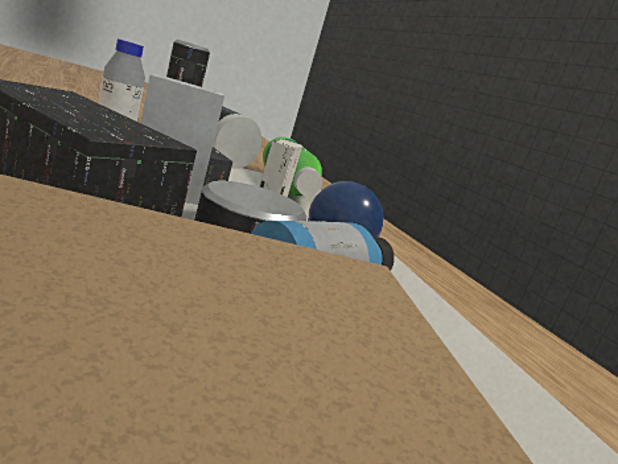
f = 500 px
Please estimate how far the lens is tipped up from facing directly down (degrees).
~74°

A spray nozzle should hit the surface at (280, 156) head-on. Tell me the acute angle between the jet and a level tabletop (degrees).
~0°

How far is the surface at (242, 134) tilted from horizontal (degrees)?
~90°

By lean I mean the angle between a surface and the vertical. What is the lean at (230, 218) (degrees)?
~0°

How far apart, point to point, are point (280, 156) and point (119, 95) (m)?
~0.225 m

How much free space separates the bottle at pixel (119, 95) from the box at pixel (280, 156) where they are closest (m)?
~0.196 m

